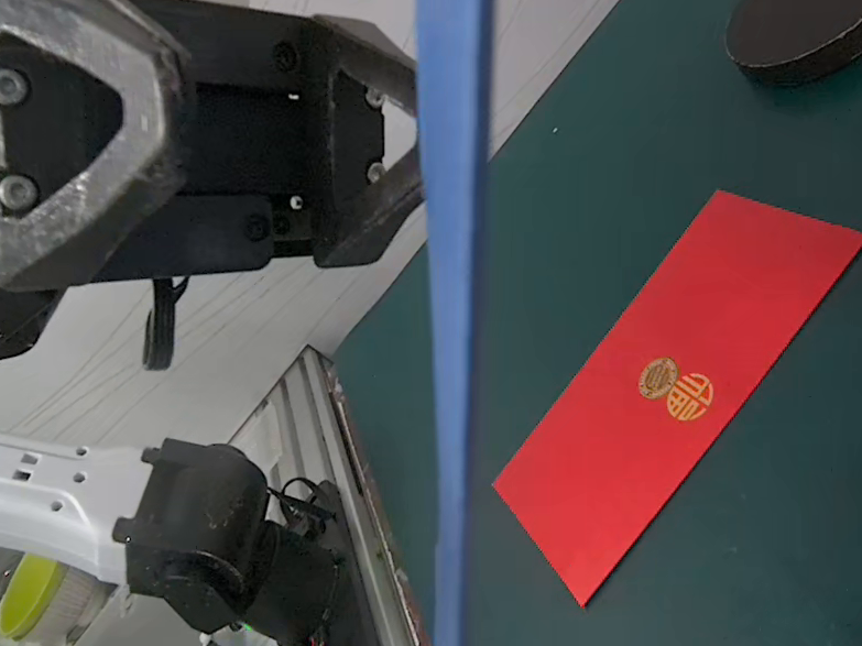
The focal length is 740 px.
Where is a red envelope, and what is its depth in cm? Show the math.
Position in the image: (715, 317)
Edges: (539, 546), (794, 213)
Apparent size = √((794 - 539)² + (546 - 213)²) = 419 px
Physical size ≈ 20.3 cm
Distance from the camera = focal length × physical size / apparent size = 740 × 20.3 / 419 = 35.9 cm
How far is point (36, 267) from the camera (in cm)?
17.3
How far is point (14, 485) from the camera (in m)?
0.46
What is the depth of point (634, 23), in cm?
61.1
